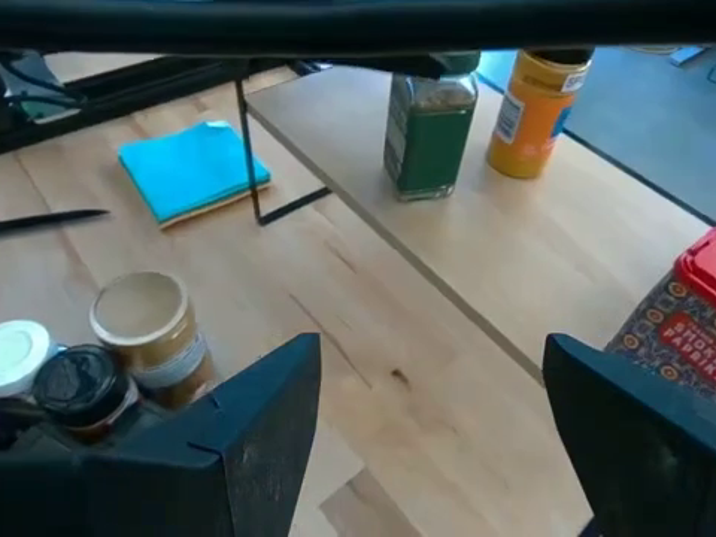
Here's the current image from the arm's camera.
If the gripper shifted slightly right, as seen from its camera, would its distance to the black lid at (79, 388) become larger or smaller?

larger

Were the black lid exchanged with an item placed at the very middle of the picture, in which direction, right or left, would the black lid be carried?

right

If the photo is rotated 90 degrees clockwise, which ends up farther left: the green-lidded jar or the black lid?

the black lid

